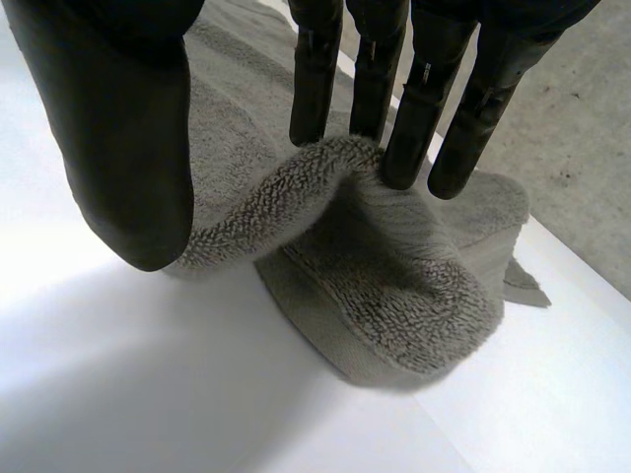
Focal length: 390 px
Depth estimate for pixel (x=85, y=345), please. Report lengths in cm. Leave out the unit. 19.5
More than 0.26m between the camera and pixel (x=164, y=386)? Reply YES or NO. NO
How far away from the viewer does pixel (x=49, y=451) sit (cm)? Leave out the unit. 16.5
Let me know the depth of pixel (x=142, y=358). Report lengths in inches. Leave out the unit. 8.0
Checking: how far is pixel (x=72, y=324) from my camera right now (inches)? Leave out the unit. 7.8
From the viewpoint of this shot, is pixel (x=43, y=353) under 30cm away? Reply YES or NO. YES
